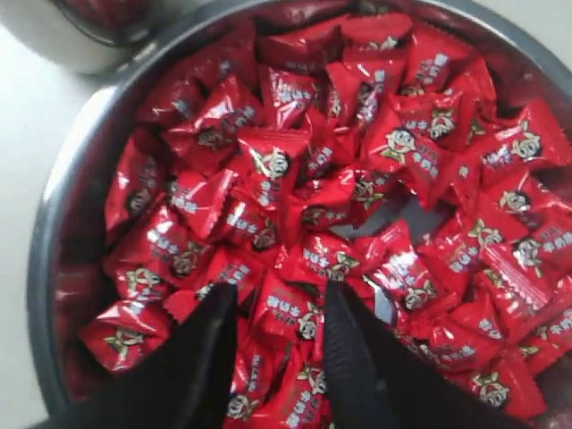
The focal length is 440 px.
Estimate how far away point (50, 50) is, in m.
0.171
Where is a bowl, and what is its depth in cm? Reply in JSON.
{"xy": [70, 290], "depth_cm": 16.5}
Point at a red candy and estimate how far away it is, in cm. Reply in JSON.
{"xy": [203, 140], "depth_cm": 18.0}
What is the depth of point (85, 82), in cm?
20.1
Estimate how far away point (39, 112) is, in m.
0.199
